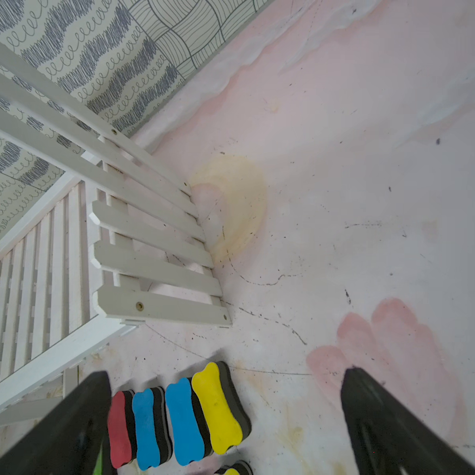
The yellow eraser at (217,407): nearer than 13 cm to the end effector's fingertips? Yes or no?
No
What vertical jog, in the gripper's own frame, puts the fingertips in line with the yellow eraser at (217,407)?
Down: 17.4 cm
